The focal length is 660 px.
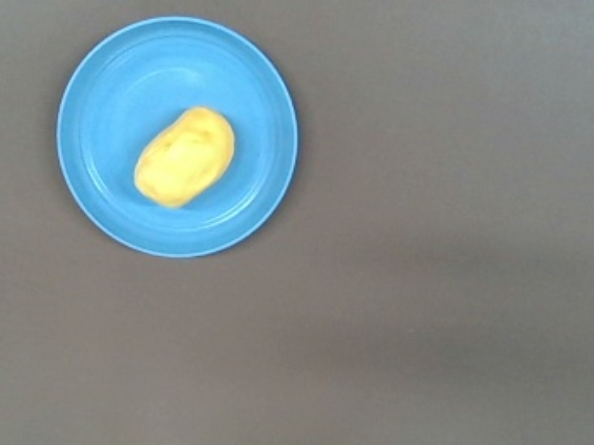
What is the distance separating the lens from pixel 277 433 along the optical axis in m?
0.639

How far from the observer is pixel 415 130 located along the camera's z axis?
583 mm

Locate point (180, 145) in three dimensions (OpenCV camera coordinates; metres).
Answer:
(-0.092, -0.060, 0.515)

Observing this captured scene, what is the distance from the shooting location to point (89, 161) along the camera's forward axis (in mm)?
551

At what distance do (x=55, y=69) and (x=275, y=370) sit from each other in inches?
13.22

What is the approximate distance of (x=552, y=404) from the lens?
0.659m

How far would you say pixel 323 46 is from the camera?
22.00 inches

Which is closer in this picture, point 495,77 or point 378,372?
point 495,77

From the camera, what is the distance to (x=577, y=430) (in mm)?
669

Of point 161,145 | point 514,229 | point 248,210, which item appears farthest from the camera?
point 514,229

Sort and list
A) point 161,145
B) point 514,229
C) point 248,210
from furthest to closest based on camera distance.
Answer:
point 514,229 > point 248,210 > point 161,145

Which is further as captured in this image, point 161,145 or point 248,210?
point 248,210

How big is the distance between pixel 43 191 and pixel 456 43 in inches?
14.67

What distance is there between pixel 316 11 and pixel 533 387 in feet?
1.330

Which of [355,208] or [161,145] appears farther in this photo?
[355,208]

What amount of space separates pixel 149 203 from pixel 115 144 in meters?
0.059

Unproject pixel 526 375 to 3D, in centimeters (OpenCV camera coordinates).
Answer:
(21.7, 14.7, 64.9)

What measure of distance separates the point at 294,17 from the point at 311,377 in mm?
325

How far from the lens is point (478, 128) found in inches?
23.17

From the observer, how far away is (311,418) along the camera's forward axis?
2.094ft

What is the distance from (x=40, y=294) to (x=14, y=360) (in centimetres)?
7.3

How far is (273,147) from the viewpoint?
56.5 cm

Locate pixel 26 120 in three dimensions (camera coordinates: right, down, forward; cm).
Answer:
(-23.1, -8.8, 54.6)
